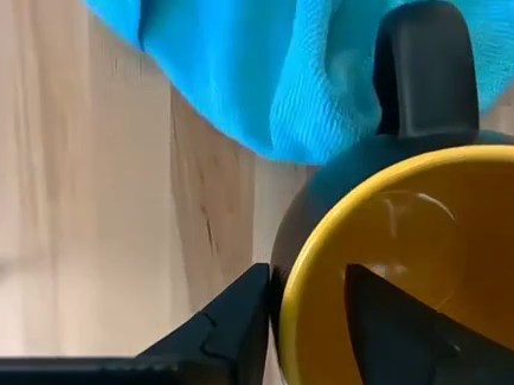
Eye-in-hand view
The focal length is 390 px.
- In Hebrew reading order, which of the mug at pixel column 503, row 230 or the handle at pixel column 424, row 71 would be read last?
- the handle
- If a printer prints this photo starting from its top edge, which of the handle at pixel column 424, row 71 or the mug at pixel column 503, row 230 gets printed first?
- the handle
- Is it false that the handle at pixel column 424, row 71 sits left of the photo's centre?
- yes
